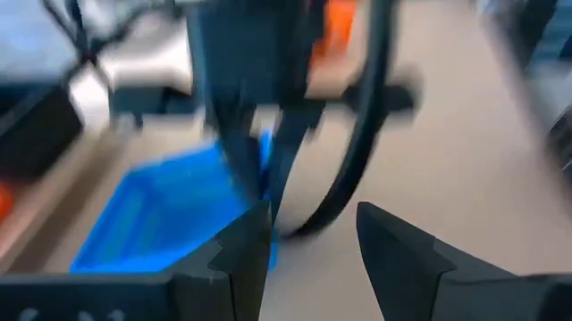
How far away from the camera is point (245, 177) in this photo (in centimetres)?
18.2

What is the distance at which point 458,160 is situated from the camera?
11.40 inches

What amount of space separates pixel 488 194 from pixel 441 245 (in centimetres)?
23.8

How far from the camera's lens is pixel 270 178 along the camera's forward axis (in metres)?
0.187

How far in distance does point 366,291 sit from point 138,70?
0.529m

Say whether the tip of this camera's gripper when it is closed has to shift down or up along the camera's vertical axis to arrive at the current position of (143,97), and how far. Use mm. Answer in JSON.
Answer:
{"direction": "up", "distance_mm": 58}

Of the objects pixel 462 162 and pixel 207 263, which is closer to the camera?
pixel 207 263

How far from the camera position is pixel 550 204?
0.805ft

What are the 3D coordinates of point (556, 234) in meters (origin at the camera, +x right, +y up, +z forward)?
(0.214, -0.057, 0.229)

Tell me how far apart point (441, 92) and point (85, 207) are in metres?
0.450

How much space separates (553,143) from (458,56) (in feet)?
0.586

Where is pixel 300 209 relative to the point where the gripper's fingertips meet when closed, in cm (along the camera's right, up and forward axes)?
(0.2, -2.7, 17.3)

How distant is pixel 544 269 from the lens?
8.39 inches

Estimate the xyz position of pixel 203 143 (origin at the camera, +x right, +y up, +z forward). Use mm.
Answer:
(-109, 26, 371)

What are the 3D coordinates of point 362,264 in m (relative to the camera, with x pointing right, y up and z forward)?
(0.061, -0.084, 0.239)

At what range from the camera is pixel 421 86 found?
1.224ft

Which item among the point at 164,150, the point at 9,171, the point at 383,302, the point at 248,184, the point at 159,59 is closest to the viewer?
the point at 383,302

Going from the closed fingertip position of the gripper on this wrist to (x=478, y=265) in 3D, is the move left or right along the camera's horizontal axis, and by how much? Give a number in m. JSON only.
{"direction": "right", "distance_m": 0.030}

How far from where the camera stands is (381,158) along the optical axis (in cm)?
30.7

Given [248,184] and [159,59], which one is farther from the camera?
[159,59]

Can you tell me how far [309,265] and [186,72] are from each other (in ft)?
1.306

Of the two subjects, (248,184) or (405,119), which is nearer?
(248,184)

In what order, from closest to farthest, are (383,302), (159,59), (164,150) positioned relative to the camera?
(383,302)
(164,150)
(159,59)

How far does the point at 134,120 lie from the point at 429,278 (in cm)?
17.3

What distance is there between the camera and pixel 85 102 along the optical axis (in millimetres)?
486

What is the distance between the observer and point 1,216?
0.902 feet

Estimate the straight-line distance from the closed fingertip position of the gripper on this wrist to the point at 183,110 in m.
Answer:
0.116
